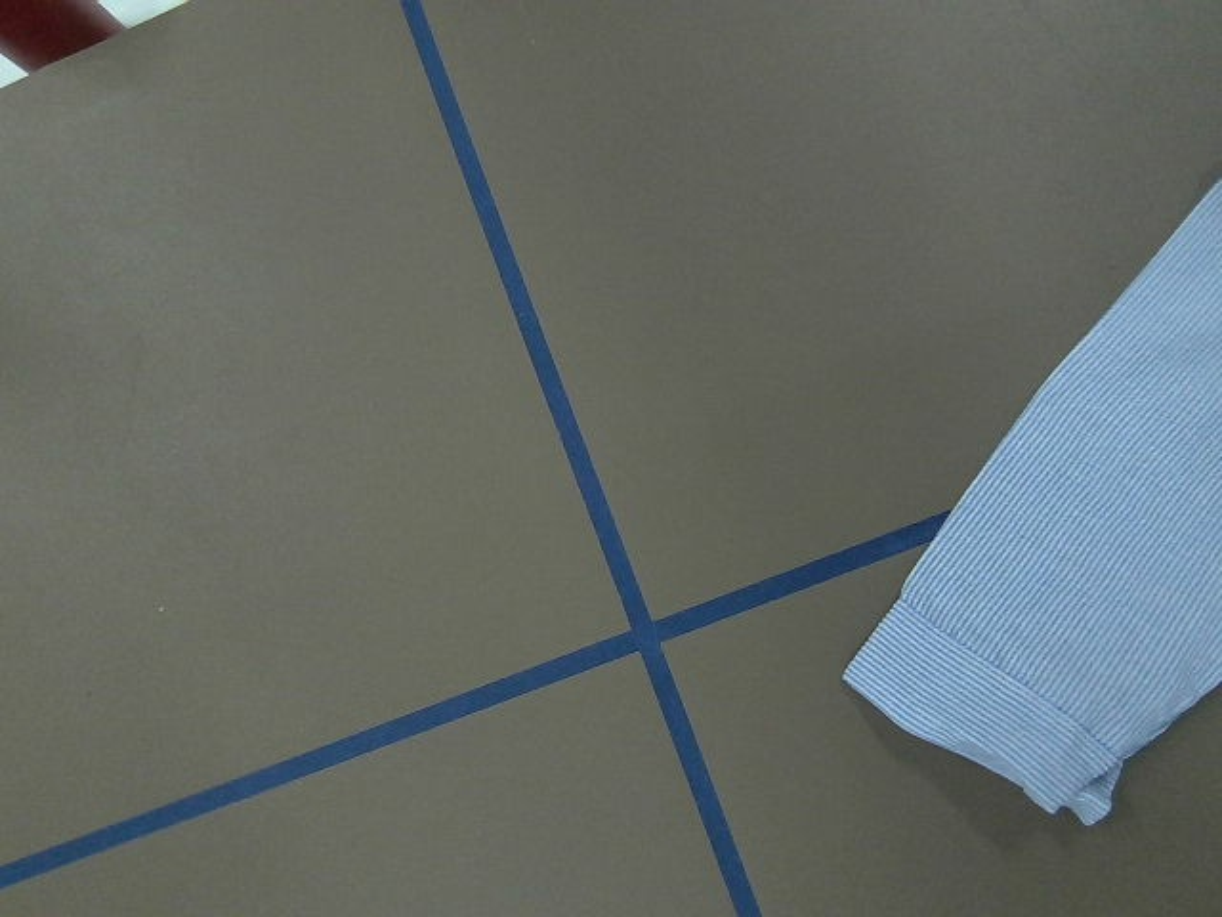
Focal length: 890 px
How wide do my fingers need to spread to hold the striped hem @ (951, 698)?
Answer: Roughly 1.5 inches.
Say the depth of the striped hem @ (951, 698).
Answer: Its depth is about 14.8 inches.
